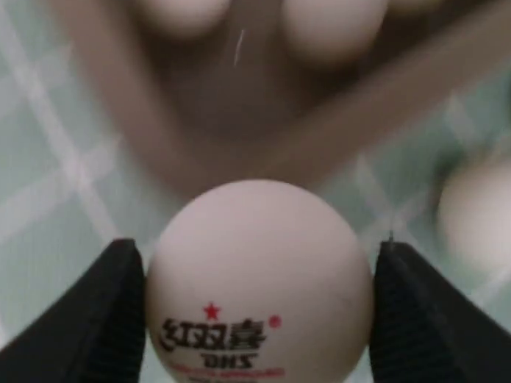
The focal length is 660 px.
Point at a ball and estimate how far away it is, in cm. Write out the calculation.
Location: (259, 277)
Edge pixels: (146, 281), (372, 281)
Size in pixels = 372 - 146 = 226 px
Real size ≈ 3.7 cm
Depth = focal length * real size / size in pixels = 660 * 3.7 / 226 = 10.8 cm
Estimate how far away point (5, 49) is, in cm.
24.7
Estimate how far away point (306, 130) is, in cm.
16.2
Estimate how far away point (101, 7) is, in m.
0.182
